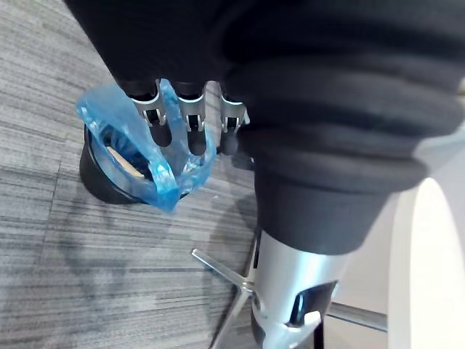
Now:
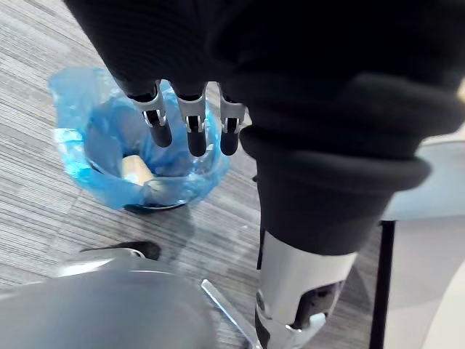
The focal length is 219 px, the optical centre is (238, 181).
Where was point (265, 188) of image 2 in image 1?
on the gripper
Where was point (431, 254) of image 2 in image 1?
hidden
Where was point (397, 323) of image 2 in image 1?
hidden
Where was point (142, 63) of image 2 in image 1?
on the gripper
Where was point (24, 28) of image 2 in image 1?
out of view
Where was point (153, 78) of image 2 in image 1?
on the gripper
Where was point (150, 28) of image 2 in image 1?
on the gripper
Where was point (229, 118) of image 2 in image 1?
on the gripper
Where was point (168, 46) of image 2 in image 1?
on the gripper
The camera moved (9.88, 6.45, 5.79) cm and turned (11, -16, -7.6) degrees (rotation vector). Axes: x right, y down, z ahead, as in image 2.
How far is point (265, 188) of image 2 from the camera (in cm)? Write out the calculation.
Match in image 1: it moves with the camera, so can't triangulate
Depth ≈ 6.5 cm
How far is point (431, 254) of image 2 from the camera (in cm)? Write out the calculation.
Match in image 1: hidden, so can't triangulate
Depth ≈ 80.3 cm
